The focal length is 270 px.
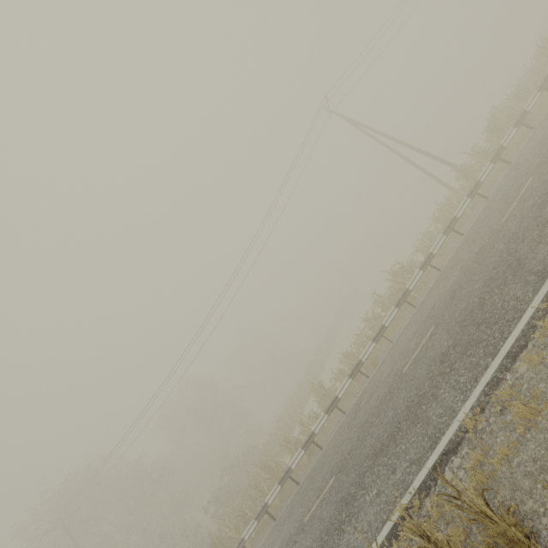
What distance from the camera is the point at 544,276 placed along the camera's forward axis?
5562 millimetres

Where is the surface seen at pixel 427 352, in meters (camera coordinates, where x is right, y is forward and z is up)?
(4.58, 8.17, -2.34)

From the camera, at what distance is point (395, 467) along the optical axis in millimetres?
6230

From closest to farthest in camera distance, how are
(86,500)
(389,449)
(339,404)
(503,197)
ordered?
(389,449) → (503,197) → (339,404) → (86,500)

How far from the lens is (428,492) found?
509cm

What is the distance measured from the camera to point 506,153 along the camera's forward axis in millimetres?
14234

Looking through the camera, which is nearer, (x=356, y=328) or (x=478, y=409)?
(x=478, y=409)

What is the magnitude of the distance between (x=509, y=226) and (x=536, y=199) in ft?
3.03

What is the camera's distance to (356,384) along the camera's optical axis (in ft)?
47.9

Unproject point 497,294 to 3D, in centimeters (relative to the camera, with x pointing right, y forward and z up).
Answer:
(542, 666, -51)

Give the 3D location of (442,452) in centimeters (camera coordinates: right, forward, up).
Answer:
(323, 525, -342)

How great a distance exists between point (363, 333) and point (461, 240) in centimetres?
654

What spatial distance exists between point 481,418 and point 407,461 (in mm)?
2040

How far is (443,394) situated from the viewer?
20.4 feet

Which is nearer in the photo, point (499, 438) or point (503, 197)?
point (499, 438)

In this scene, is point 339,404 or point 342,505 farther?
point 339,404

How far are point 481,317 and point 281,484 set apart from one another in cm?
1180

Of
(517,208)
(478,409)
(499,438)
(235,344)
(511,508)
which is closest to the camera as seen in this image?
(511,508)

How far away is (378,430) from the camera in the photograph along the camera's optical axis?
26.3ft

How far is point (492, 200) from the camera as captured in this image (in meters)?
11.4
